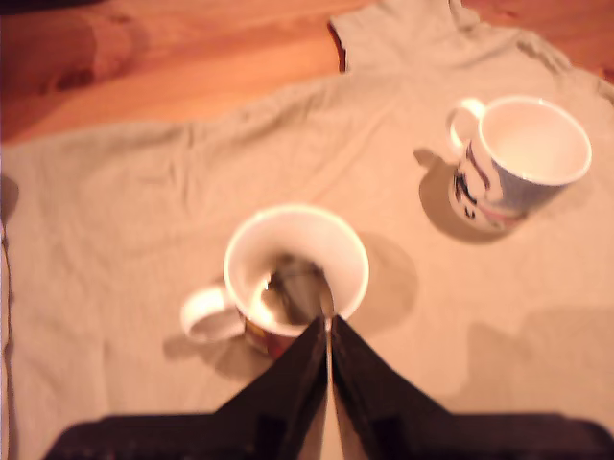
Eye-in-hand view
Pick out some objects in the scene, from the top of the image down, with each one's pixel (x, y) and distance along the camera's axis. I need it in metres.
white mug: [522, 150]; 0.357 m
beige t-shirt: [110, 229]; 0.328 m
white mug: [319, 236]; 0.272 m

